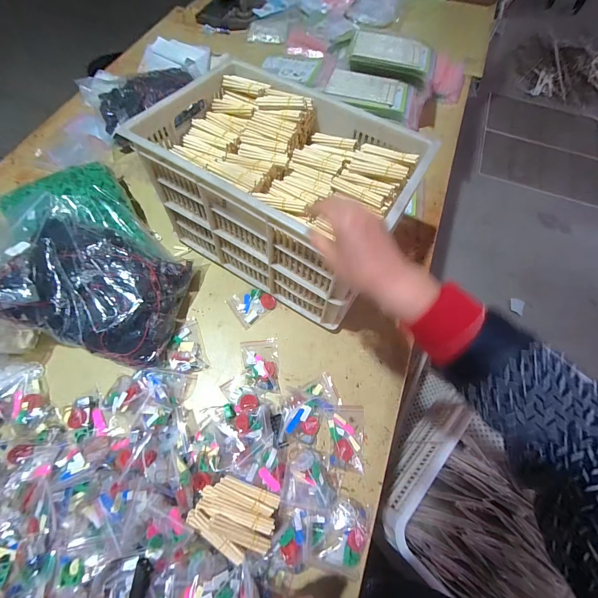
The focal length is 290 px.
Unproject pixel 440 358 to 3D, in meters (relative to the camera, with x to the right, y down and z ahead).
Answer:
(0.136, 0.057, 0.277)

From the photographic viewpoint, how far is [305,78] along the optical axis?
919 millimetres

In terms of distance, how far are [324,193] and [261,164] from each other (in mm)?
129

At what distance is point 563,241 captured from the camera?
63.45 inches

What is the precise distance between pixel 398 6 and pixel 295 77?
601 millimetres

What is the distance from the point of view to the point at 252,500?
0.46 meters

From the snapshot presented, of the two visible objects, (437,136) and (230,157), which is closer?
(230,157)

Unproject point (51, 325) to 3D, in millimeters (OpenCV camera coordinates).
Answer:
(-446, 48, 521)

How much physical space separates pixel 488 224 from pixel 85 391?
1984 millimetres

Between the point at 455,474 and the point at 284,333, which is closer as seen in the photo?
the point at 284,333

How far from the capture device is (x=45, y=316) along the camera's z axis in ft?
1.69

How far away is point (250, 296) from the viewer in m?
0.65

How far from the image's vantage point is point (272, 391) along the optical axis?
0.58 meters

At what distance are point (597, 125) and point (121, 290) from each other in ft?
9.51

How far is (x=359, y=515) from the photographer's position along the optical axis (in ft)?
1.59

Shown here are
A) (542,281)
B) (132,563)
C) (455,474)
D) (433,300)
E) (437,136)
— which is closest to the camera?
(433,300)

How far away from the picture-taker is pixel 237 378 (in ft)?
1.92

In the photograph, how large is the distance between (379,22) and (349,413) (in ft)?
4.64

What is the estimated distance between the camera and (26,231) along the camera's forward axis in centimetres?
57.7

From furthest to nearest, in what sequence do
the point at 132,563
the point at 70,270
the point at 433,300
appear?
the point at 70,270 > the point at 132,563 > the point at 433,300

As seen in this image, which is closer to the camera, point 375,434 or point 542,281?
point 375,434

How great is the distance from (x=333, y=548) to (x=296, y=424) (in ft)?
0.64

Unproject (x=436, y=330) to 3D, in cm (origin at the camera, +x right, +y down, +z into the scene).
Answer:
(13.5, 3.1, 28.5)
